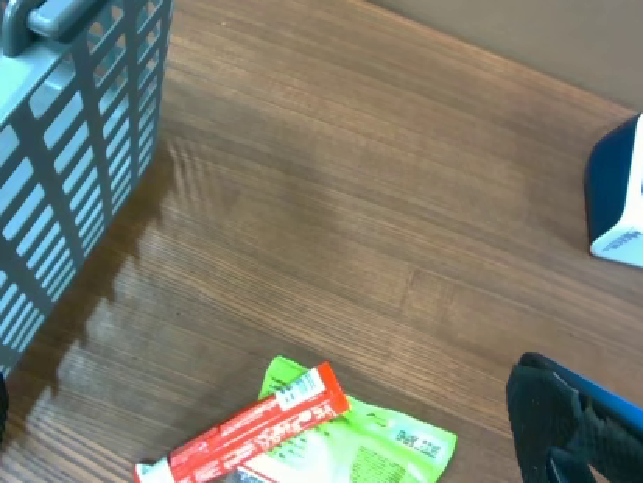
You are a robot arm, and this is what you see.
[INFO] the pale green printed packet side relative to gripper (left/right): right
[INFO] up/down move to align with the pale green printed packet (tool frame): 223 mm down
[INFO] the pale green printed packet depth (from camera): 338 mm
